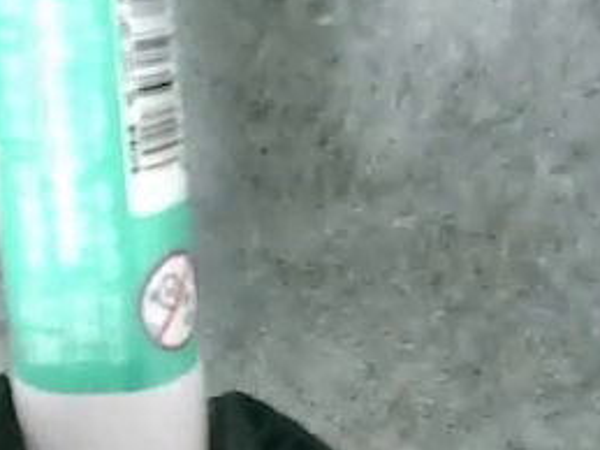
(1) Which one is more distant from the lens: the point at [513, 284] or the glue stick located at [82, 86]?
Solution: Probably the point at [513, 284].
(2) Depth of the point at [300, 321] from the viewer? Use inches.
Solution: Close to 6.3 in.
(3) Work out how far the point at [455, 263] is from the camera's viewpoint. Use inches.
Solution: 6.3 in or so.
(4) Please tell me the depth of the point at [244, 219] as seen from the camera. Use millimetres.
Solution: Estimated at 152 mm.
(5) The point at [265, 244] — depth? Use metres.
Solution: Estimated at 0.154 m.
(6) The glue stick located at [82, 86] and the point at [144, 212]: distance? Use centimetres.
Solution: It's about 1.5 cm.
